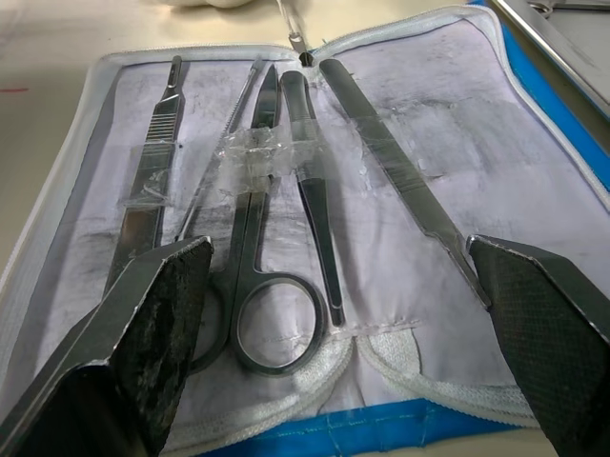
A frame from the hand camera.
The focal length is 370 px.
[request] What's the camera depth reading for pixel (135, 30)?
[reply] About 18.9 cm.
[request] Which one is farther, camera-wise: pixel (501, 217) or pixel (172, 277)?
[reply] Pixel (501, 217).
[request] Which one's nearer, pixel (534, 80) or pixel (175, 405)?
[reply] Pixel (175, 405).
[request] Along the viewing direction, how far away is pixel (287, 145)?
[reply] About 12.6 cm.
[request] In three-dimensional space, how far apart are pixel (287, 145) and pixel (534, 80)?
[reply] About 9.5 cm.
[request] Could you estimate how far pixel (261, 363) is from the camera?
[reply] About 8.9 cm.
[request] Please determine how far apart pixel (501, 217) and pixel (261, 363) are.
[reply] About 8.0 cm.
